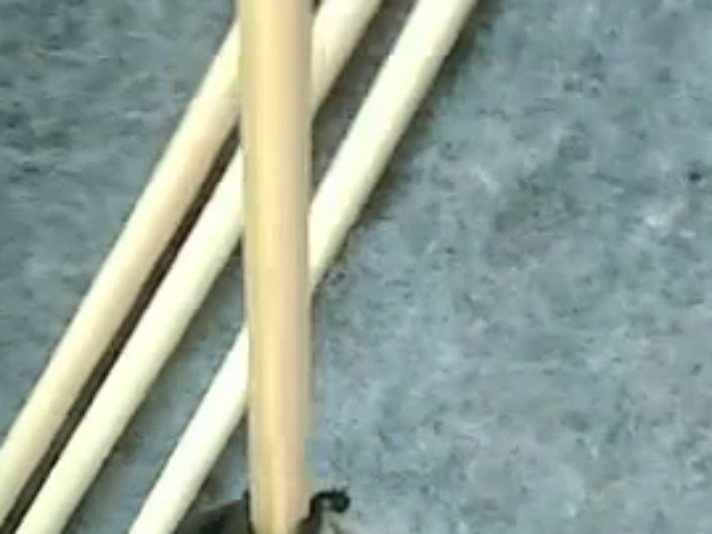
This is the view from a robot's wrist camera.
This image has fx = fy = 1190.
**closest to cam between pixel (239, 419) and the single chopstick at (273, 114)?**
the single chopstick at (273, 114)

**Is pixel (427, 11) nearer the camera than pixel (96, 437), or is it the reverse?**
pixel (427, 11)

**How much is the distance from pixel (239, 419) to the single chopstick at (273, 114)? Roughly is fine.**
3 in

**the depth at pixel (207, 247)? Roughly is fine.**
6 in

